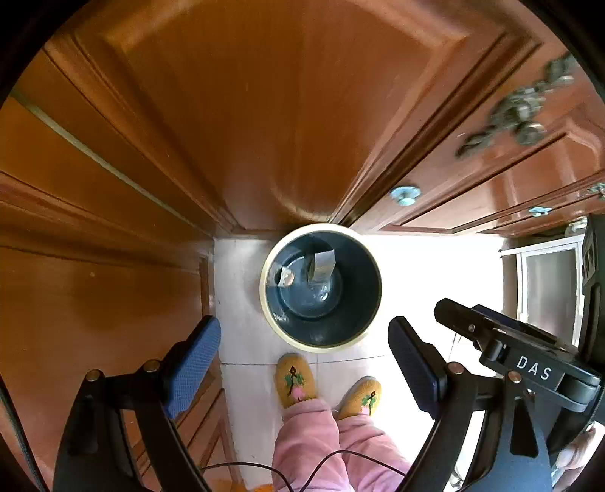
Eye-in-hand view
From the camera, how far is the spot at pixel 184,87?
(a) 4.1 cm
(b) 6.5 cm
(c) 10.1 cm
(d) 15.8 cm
c

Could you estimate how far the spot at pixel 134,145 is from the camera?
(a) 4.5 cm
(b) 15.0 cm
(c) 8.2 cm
b

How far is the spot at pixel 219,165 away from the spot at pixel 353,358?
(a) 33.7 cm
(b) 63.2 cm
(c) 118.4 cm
b

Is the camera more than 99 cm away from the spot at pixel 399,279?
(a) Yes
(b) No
b

